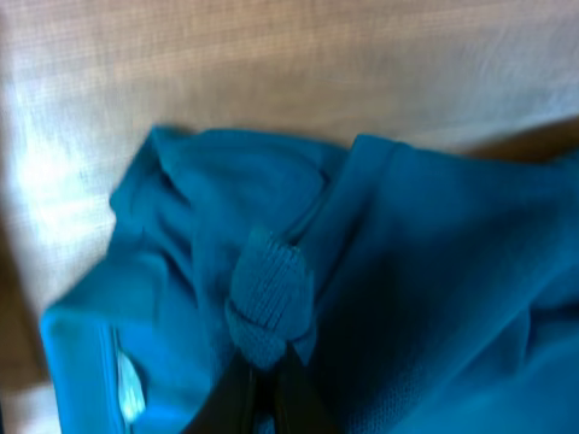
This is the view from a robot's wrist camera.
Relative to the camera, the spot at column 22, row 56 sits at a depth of 19.4 centimetres.
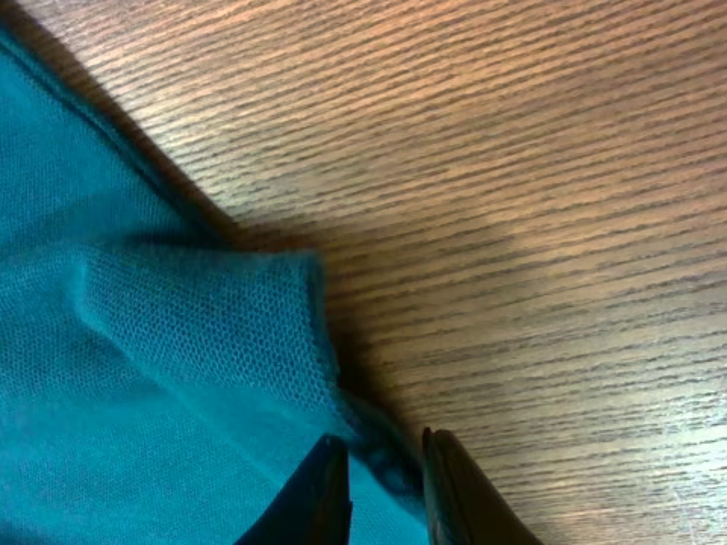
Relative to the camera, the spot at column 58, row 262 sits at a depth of 12.6 centimetres.
